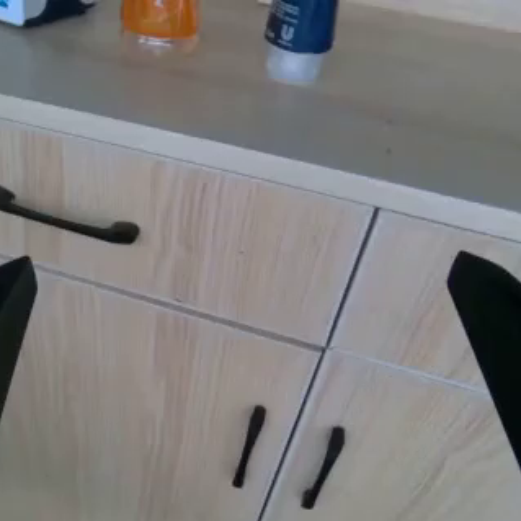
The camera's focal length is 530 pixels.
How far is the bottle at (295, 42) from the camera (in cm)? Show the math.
Real span ≈ 5.0 cm
Edge pixels: (270, 42), (332, 42)
Apparent span = 332 - 270 = 62 px
Distance from the camera = focal length × real span / apparent span = 530 × 5.0 / 62 = 42.7 cm
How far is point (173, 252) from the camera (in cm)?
39.1
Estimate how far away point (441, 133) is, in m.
0.385
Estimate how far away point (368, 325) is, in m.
0.392
